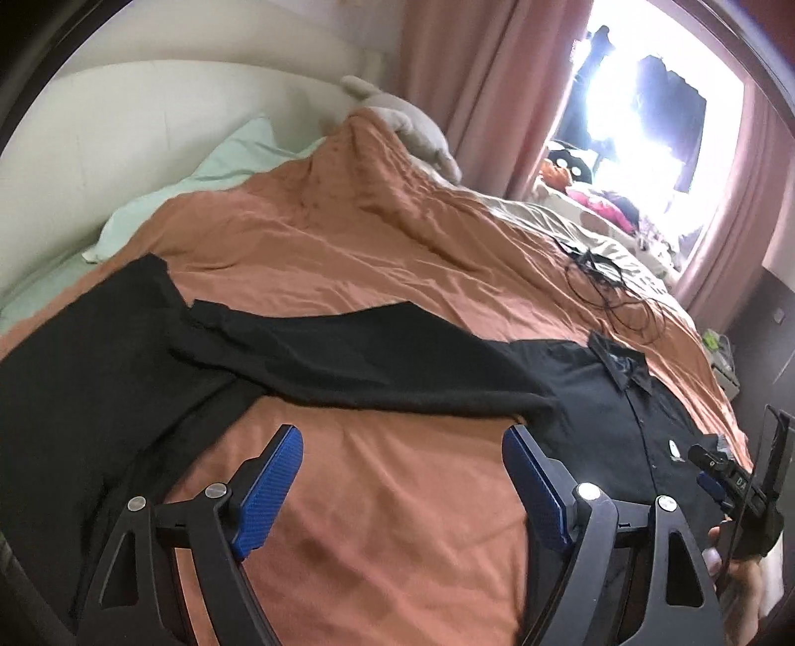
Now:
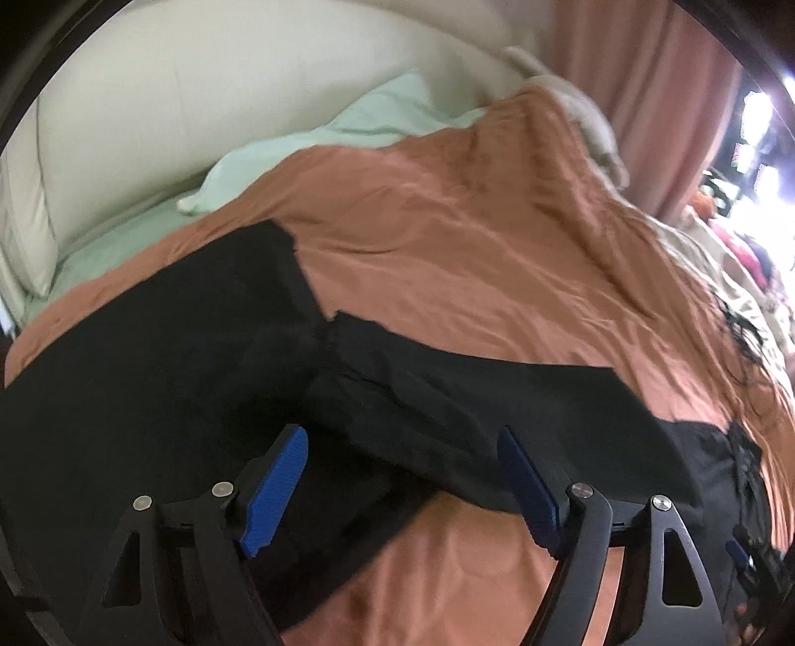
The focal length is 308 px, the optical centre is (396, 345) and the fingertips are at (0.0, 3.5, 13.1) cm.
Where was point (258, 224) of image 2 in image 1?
[142, 257]
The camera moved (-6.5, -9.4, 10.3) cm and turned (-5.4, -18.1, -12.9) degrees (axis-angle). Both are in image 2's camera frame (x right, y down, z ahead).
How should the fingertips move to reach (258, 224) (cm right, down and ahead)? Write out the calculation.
Match in image 1: (142, 257)
Lens distortion: too large to triangulate
Estimated depth ≈ 28.1 cm
Right of the camera ≈ -14.5 cm
Down from the camera ≈ -12.7 cm
From the fingertips = (right, down, depth) - fingertips = (-14.5, -12.7, 28.1) - (0.0, 3.5, 13.1) = (-14.5, -16.2, 15.0) cm
Is that point where the fingertips would close? no
